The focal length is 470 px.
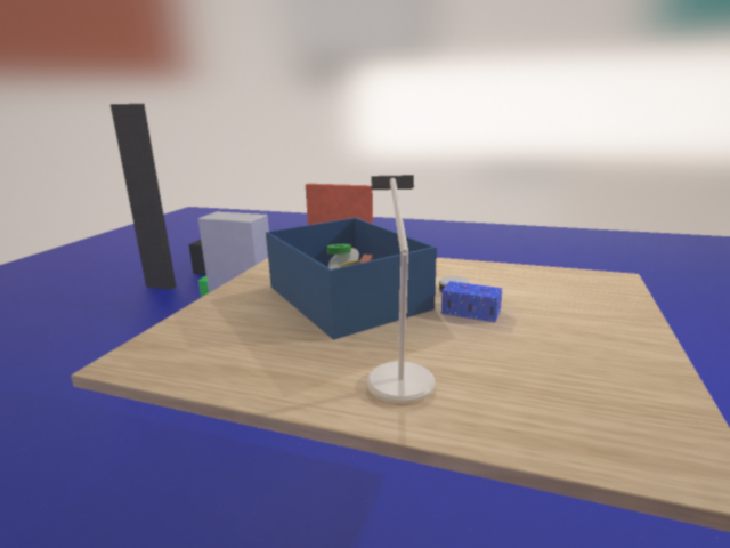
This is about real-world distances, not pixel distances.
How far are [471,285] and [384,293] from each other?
0.787 ft

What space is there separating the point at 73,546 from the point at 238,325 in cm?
114.1

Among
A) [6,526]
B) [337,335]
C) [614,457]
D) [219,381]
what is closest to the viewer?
[614,457]

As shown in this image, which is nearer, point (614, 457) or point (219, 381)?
point (614, 457)

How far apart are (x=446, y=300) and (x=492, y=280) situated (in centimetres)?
29.8

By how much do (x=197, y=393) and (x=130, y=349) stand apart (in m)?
0.274

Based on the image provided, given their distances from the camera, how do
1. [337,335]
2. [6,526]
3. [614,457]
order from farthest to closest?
[6,526] → [337,335] → [614,457]

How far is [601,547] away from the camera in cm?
154.1

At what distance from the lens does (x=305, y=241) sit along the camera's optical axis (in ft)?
4.602

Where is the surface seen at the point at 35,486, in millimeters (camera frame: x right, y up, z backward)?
(-1305, -844, -1846)

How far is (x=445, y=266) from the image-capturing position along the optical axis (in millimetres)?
1531

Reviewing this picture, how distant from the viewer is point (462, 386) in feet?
2.908

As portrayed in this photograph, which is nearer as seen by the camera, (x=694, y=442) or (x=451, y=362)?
(x=694, y=442)

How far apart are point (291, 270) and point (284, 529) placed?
1004 millimetres

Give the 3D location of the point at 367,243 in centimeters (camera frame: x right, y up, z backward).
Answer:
(0.9, 9.3, -143.4)

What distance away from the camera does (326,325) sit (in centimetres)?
108.7

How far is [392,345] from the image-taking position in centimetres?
104.2

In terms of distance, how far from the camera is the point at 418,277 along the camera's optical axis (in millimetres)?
1154

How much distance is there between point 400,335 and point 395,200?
25.5 cm

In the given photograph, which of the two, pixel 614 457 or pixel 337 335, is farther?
pixel 337 335

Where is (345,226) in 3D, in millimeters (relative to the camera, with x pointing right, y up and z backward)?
(-63, 149, -1461)

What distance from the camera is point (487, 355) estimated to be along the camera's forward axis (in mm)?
991

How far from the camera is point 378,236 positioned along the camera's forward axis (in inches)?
54.10
